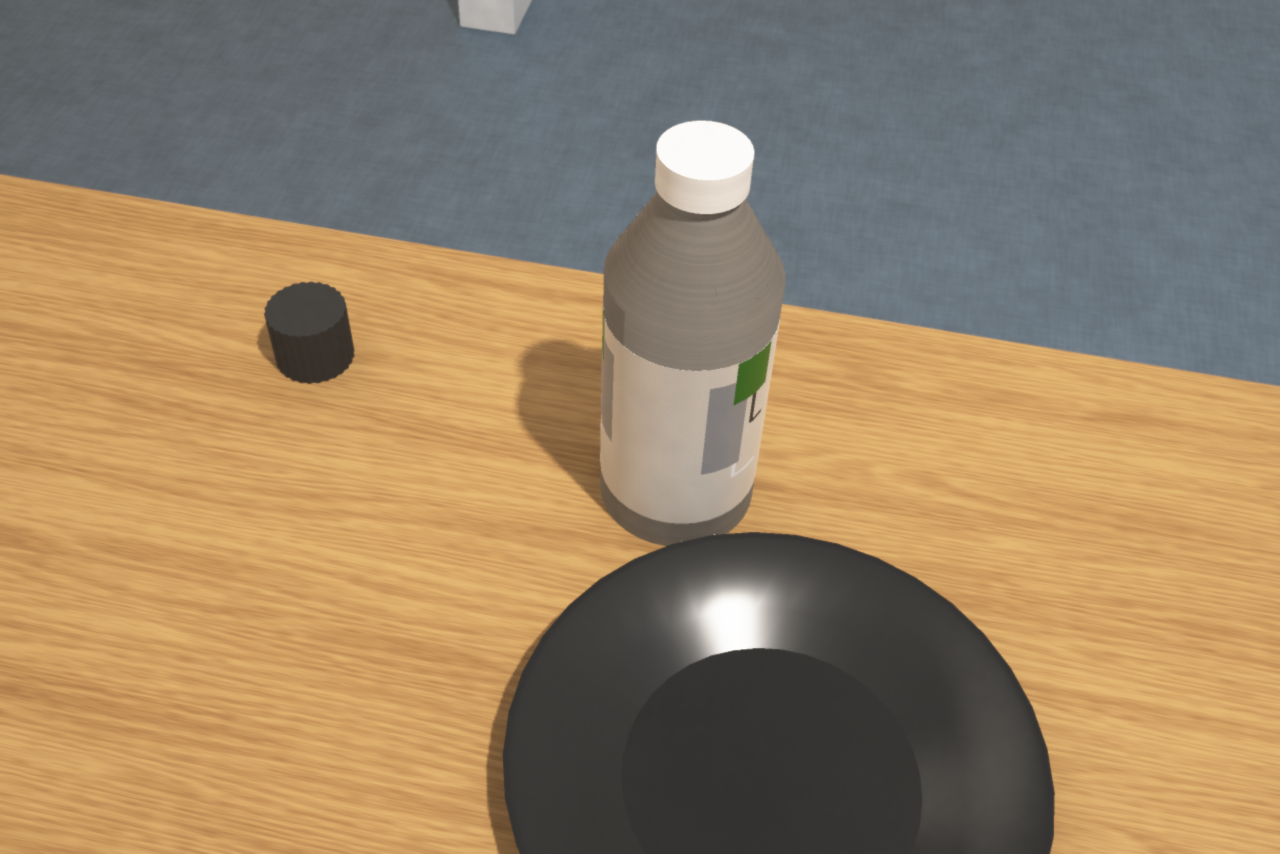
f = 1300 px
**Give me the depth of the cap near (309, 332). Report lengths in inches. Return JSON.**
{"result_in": 21}

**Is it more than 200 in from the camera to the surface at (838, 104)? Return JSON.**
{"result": false}

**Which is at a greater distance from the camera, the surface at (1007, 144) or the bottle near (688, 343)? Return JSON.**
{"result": "surface at (1007, 144)"}

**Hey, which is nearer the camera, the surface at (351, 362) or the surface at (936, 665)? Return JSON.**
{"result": "surface at (936, 665)"}

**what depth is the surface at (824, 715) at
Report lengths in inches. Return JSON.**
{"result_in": 18}

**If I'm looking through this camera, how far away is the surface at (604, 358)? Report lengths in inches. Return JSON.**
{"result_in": 18}

